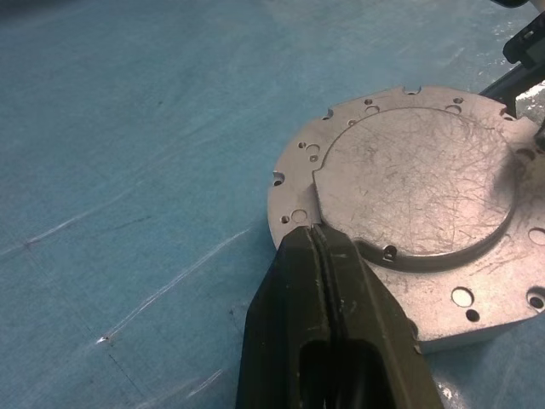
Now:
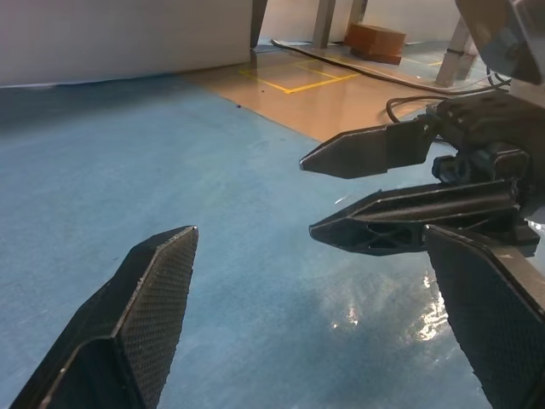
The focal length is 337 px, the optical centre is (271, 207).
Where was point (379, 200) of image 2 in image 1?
moved
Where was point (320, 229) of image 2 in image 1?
moved
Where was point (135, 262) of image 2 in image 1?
on the gripper
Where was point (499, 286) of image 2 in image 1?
on the gripper
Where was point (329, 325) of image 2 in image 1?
hidden
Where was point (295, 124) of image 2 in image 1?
out of view
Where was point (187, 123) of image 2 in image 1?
out of view
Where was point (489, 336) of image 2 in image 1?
on the gripper
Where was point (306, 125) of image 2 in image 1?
out of view
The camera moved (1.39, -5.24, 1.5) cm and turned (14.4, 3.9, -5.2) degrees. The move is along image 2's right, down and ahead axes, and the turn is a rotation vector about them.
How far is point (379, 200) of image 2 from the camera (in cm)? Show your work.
Same point in image 1: it moved, so can't triangulate
Estimated depth ≈ 12.3 cm
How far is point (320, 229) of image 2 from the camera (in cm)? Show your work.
Same point in image 1: it moved, so can't triangulate
Estimated depth ≈ 13.2 cm
